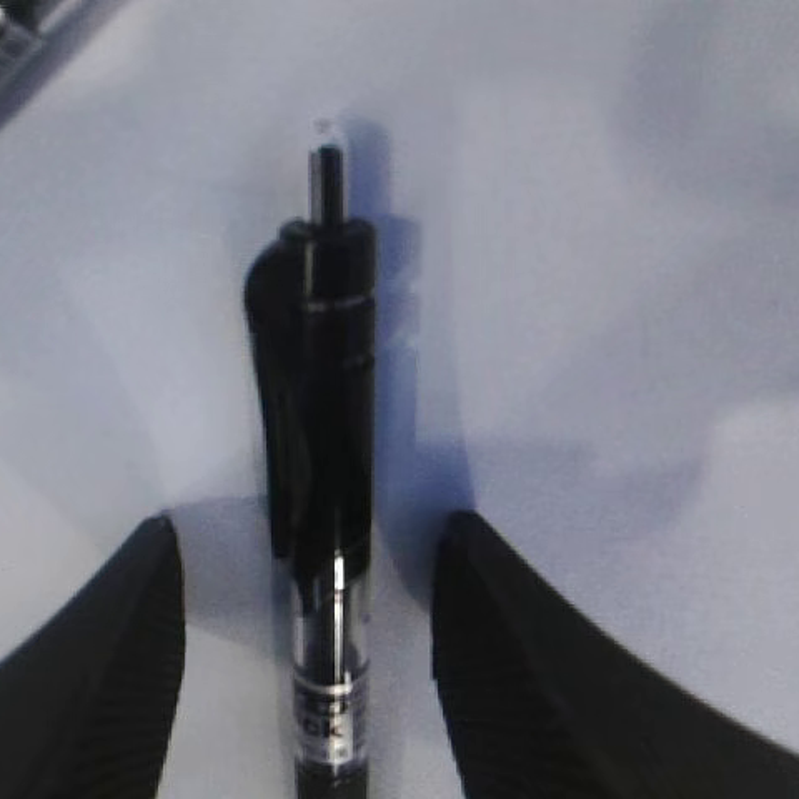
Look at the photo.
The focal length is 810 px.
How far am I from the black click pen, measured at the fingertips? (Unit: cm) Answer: 1.8
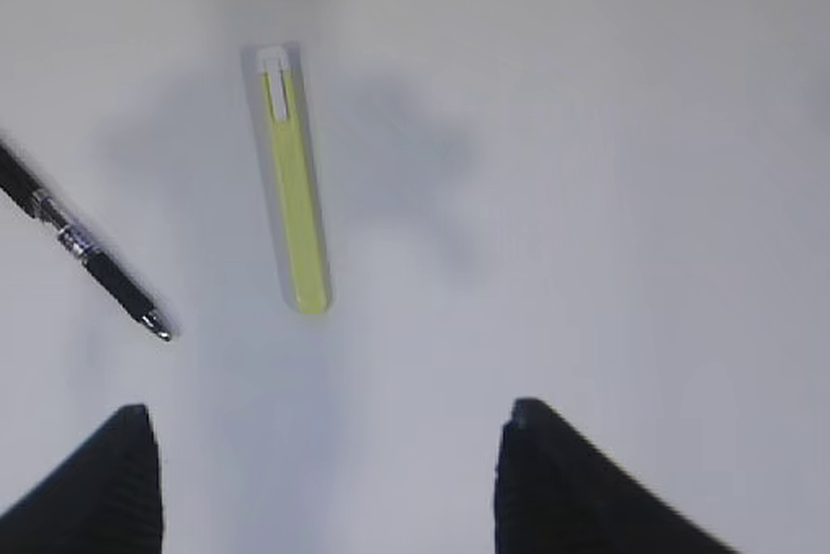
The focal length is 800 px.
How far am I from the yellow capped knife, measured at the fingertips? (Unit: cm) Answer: 26.2
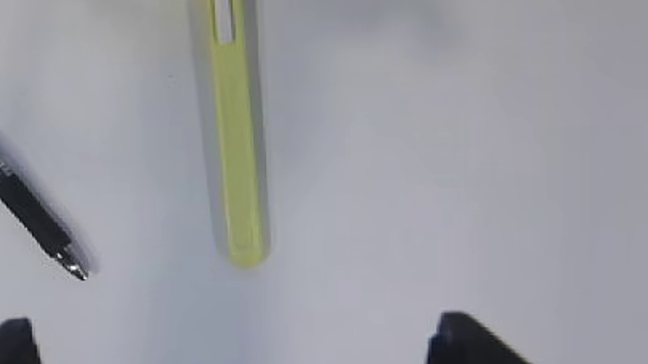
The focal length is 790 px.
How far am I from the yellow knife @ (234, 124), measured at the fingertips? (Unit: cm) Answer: 20.0
